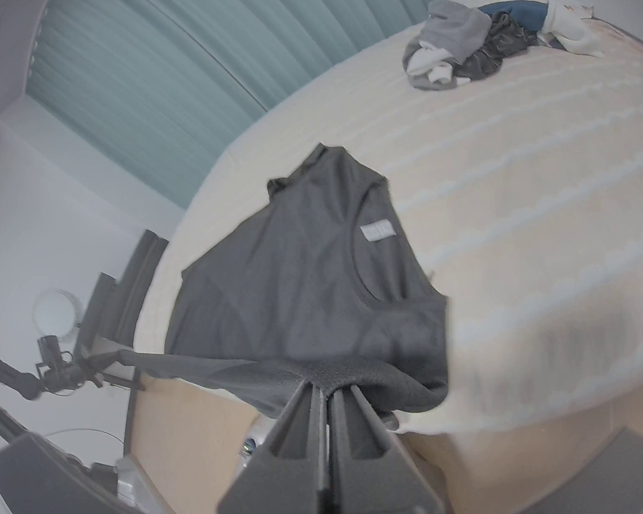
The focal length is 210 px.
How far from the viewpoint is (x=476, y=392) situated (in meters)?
0.12

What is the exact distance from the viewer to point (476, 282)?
155 mm

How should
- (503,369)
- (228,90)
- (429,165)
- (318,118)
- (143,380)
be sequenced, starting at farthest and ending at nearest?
(143,380)
(228,90)
(318,118)
(429,165)
(503,369)

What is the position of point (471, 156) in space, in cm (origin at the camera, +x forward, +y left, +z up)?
(21.4, -18.1, 12.3)

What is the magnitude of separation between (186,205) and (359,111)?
2555 millimetres

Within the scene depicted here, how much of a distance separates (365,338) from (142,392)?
8.415 feet

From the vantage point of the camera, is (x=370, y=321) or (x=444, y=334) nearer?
(x=444, y=334)

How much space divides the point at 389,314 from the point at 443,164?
19.7 centimetres

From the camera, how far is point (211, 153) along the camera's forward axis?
5.664 ft

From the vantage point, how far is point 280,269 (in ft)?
0.99

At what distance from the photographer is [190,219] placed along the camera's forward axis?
0.93 m

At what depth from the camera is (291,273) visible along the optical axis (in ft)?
0.93

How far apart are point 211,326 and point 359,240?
0.30 m

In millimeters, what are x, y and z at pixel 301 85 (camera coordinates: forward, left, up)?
(1277, 139, 1215)

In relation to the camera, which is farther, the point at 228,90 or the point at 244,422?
the point at 228,90

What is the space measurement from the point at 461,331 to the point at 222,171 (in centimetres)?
120.3

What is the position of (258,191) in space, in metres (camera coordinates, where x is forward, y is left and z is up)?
(0.519, 0.159, 0.165)

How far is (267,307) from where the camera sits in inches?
11.02

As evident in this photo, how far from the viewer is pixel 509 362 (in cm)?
11.2

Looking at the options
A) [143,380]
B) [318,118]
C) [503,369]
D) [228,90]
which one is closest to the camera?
[503,369]

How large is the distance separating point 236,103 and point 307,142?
1.37m

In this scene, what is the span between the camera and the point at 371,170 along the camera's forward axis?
291mm
